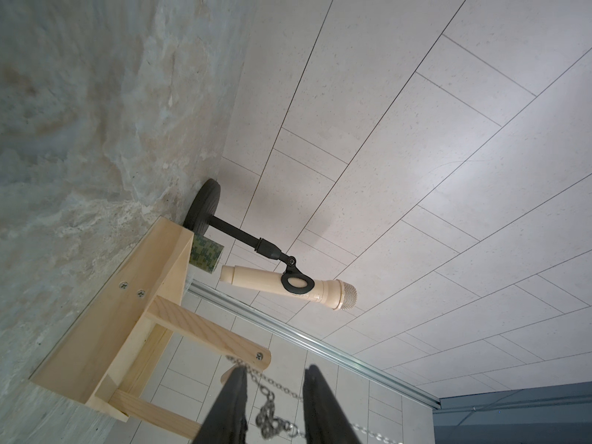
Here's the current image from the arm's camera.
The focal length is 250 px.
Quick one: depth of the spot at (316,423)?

Around 6.3 centimetres.

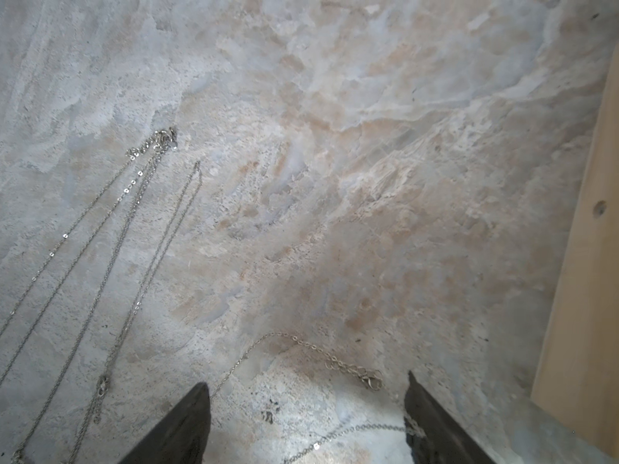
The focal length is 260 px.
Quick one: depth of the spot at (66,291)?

Around 16.9 centimetres.

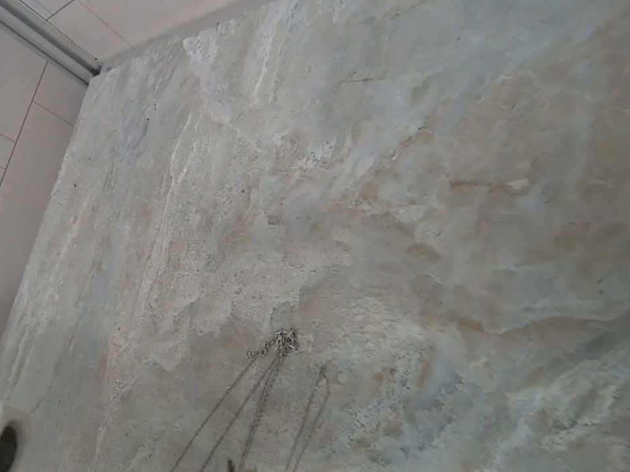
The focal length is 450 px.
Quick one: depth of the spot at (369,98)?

Around 30.1 centimetres.

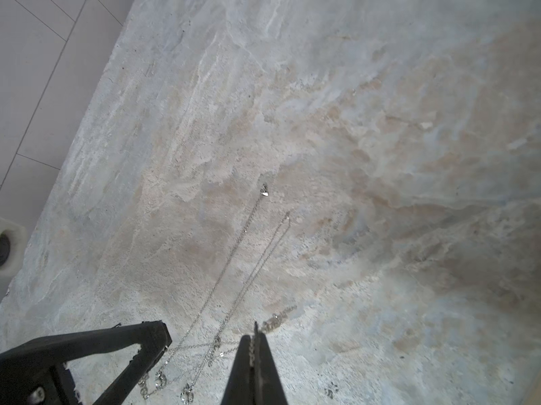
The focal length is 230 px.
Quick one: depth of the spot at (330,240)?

Around 20.3 centimetres.

